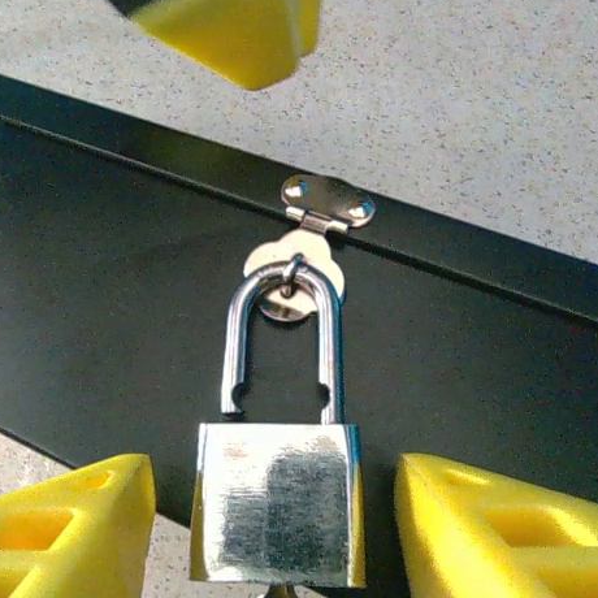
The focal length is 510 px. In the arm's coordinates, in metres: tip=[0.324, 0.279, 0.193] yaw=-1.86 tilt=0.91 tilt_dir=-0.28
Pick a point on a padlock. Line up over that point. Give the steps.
Padlock: pixel (277, 510)
Going straight down, the gripper lands at: (273, 480)
Error right in the picture ≈ 0.000 m
Error up in the picture ≈ -0.005 m
Picture right, in the arm's axes = (cos(yaw), sin(yaw)) = (cos(-1.86), sin(-1.86)) = (-0.285, -0.958)
Picture up, in the arm's axes = (-sin(yaw), cos(yaw)) = (0.958, -0.285)
Move = error right × picture right + error up × picture up = 0.000 × (-0.285, -0.958) + (-0.005) × (0.958, -0.285) = (-0.005, 0.001) m
New position = tip + move = (0.324, 0.279) + (-0.005, 0.001) = (0.319, 0.280) m
Length of the move = √((-0.005)² + 0.001²) = 0.005 m
Lined up before moving (within 0.02 m)? 0.005 < 0.02, so yes
